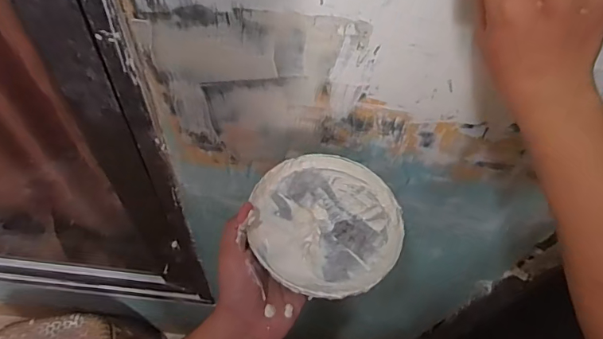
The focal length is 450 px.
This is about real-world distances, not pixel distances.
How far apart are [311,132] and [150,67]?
0.19 meters

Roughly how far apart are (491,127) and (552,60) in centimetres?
19.9

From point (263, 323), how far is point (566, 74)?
313mm

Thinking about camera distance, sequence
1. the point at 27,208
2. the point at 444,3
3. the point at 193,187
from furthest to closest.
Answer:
the point at 27,208 → the point at 193,187 → the point at 444,3

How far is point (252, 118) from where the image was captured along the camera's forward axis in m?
0.54

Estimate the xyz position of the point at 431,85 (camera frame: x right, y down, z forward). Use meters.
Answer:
(0.133, -0.086, 0.464)

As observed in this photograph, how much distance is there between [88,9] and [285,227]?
28.1cm

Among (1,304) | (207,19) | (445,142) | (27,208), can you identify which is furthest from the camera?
(27,208)

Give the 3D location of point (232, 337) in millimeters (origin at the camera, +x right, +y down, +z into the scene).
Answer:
(-60, 147, 399)

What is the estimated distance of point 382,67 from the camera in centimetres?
45.0

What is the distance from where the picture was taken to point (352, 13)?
0.40 metres

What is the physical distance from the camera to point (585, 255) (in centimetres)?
33.1

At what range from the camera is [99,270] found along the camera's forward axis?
1.12 meters

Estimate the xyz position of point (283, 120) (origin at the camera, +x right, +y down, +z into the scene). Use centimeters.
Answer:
(-2.1, -5.8, 53.6)

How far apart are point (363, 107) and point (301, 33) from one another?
0.12m

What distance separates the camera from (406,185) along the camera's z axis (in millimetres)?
623

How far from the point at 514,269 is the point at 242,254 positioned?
22.94 inches

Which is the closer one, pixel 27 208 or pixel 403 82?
pixel 403 82

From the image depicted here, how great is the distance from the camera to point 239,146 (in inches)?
23.31

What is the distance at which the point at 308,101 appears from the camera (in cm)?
50.2

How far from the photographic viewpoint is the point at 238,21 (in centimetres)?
42.2

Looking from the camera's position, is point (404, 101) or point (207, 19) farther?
point (404, 101)
